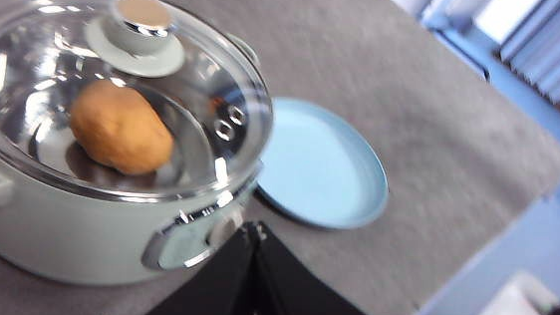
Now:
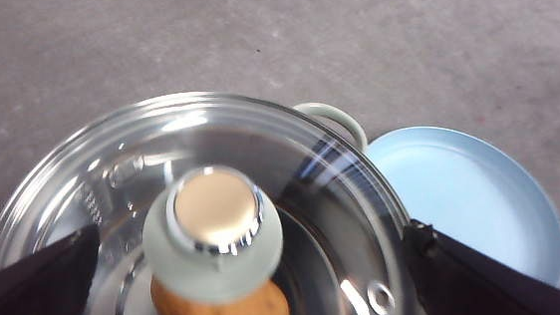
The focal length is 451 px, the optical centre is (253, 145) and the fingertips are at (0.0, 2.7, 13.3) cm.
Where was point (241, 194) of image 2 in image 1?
[161, 15]
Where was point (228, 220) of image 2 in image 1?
[148, 23]
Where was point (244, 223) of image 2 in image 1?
[157, 27]
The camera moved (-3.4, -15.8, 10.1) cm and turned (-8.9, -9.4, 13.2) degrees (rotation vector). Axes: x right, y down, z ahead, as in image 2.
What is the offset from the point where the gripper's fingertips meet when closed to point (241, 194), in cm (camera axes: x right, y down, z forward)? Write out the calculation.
In image 1: (161, 15)
Lens distortion: small
Corrected for the turn = (161, 15) rotated by (8.9, 9.4, -13.2) degrees = (197, -43)
Parallax in y = -43 - 194 = -237 px
Pixels from centre = -43 - 145 = -188 px
Depth = (focal length * move down - pixels from centre * move ahead) / parallax = (451 * (-15.8) - (-188) * 10.1) / (-237) = (-7125.8 - (-1898.8)) / (-237) = -5227 / (-237) = 22.1 cm
Right of the camera = (x - centre x) * depth / focal length = (241 - 253) * 22.1 / 451 = -0.6 cm
Down from the camera = (y - centre y) * depth / focal length = (194 - 145) * 22.1 / 451 = 2.4 cm
From the fingertips = (right, down, depth) - fingertips = (-0.6, 2.4, 22.1) - (0.0, 2.7, 13.3) = (-0.6, -0.3, 8.8) cm
Between the fingers? no
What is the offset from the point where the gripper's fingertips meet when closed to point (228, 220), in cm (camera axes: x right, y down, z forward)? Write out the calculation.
In image 1: (148, 23)
Lens distortion: small
Corrected for the turn = (148, 23) rotated by (8.9, 9.4, -13.2) degrees = (186, -31)
Parallax in y = -31 - 220 = -251 px
Pixels from centre = -31 - 145 = -176 px
Depth = (focal length * move down - pixels from centre * move ahead) / parallax = (451 * (-15.8) - (-176) * 10.1) / (-251) = (-7125.8 - (-1777.6)) / (-251) = -5348.2 / (-251) = 21.3 cm
Right of the camera = (x - centre x) * depth / focal length = (228 - 253) * 21.3 / 451 = -1.2 cm
Down from the camera = (y - centre y) * depth / focal length = (220 - 145) * 21.3 / 451 = 3.5 cm
From the fingertips = (right, down, depth) - fingertips = (-1.2, 3.5, 21.3) - (0.0, 2.7, 13.3) = (-1.2, 0.8, 8.0) cm
Between the fingers? no
